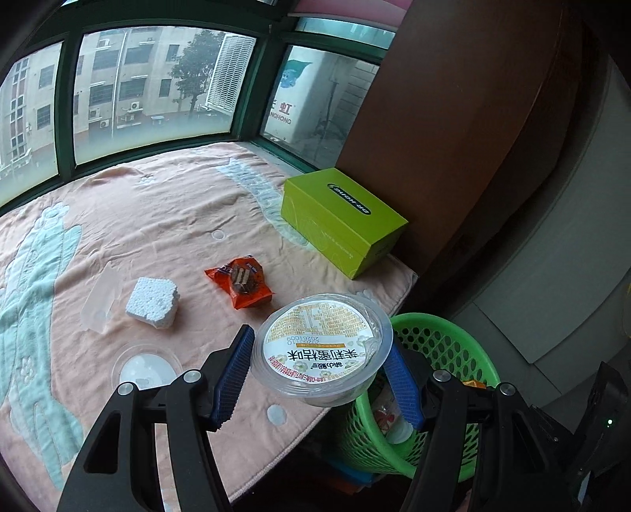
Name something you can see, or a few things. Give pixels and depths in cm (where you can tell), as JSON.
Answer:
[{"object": "lime-green box", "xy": [341, 221], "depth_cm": 38.2}, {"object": "clear lid", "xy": [144, 366]}, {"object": "white foam block", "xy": [152, 301], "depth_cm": 24.5}, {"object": "green mesh basket", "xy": [446, 347]}, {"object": "orange snack wrapper", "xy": [243, 282], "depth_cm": 30.8}, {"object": "printed lid", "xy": [322, 349], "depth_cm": 10.2}]

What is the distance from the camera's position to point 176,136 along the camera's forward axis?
59.6 cm

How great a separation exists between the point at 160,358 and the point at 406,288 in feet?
1.395

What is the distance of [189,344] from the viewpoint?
0.830 feet

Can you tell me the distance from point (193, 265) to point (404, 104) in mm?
472

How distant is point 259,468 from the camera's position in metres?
0.180

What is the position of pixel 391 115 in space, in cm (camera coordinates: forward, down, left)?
(39.1, -29.8, -15.0)

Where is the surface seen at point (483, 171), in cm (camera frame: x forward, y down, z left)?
(33.3, -17.2, -30.1)

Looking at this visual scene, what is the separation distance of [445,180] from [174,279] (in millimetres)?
486

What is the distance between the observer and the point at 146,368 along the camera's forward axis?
0.691 ft

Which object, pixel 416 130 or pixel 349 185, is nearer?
pixel 416 130

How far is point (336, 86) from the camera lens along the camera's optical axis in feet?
2.859

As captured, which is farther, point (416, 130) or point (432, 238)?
point (432, 238)

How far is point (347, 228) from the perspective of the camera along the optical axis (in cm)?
37.6

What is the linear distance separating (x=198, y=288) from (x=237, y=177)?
0.361 m

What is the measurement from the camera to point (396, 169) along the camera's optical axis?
0.438 m

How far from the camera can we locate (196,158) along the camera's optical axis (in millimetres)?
563

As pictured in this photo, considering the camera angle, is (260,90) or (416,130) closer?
(416,130)
